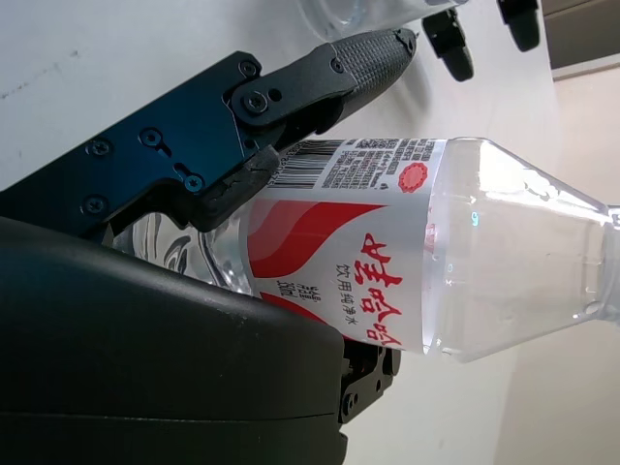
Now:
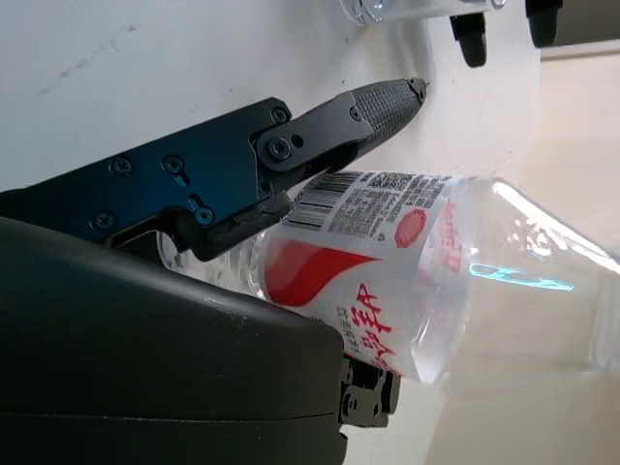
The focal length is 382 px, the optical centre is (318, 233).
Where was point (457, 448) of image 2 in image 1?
out of view
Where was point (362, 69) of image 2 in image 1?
hidden
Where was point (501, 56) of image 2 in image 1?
[490, 69]
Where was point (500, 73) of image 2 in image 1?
[492, 85]
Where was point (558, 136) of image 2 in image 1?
[571, 144]
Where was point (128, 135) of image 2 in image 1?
hidden
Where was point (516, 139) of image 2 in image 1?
[524, 150]
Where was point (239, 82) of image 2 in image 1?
hidden
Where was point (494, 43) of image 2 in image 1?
[480, 57]
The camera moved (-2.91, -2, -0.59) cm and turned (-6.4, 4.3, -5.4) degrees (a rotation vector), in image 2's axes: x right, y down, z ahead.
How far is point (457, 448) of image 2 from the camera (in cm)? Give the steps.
Match in image 1: out of view, so can't triangulate
Estimated depth ≈ 66.4 cm
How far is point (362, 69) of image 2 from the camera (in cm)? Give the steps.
Match in image 1: hidden, so can't triangulate
Estimated depth ≈ 25.1 cm
